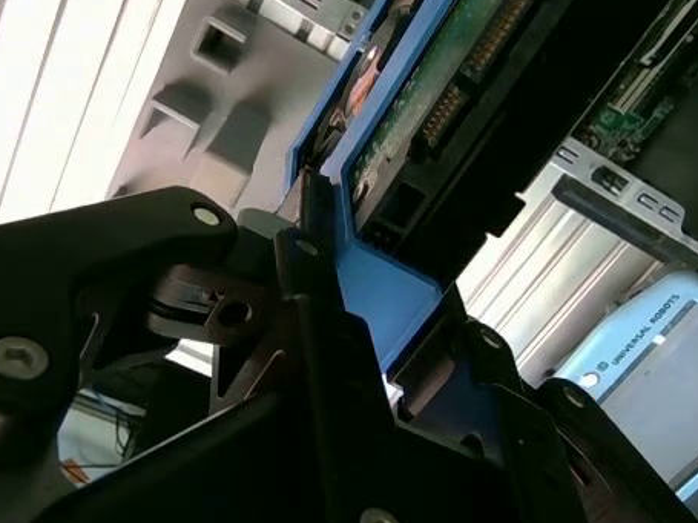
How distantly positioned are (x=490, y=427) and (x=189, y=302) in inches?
2.16

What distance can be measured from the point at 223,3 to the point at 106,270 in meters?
0.391

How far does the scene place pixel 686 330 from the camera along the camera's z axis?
20.94 inches

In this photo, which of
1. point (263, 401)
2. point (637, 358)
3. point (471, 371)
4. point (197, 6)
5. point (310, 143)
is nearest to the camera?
point (263, 401)

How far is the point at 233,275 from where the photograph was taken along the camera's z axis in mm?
105

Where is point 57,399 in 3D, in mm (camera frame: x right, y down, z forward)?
(-32, 15, 65)

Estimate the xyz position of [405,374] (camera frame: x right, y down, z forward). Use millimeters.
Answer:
(13, 25, 135)

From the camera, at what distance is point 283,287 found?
4.04 inches

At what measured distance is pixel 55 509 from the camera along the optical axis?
0.058 m

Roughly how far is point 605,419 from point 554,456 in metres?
0.033

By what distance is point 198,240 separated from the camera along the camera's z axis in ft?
0.334

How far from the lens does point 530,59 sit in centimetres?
11.8

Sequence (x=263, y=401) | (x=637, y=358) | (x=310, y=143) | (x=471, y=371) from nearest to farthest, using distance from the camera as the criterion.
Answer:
(x=263, y=401) → (x=471, y=371) → (x=310, y=143) → (x=637, y=358)

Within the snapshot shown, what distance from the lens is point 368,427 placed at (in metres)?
0.078

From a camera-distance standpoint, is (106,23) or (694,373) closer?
(106,23)

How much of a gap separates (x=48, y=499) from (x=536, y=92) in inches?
4.21

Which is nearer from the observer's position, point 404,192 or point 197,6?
point 404,192

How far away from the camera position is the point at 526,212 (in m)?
0.513

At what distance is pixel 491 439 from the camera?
0.096m

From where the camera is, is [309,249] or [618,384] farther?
[618,384]

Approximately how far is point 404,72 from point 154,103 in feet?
1.042

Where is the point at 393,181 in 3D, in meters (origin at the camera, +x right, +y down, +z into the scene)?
(0.009, -0.017, 0.130)

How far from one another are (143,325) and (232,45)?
362 millimetres
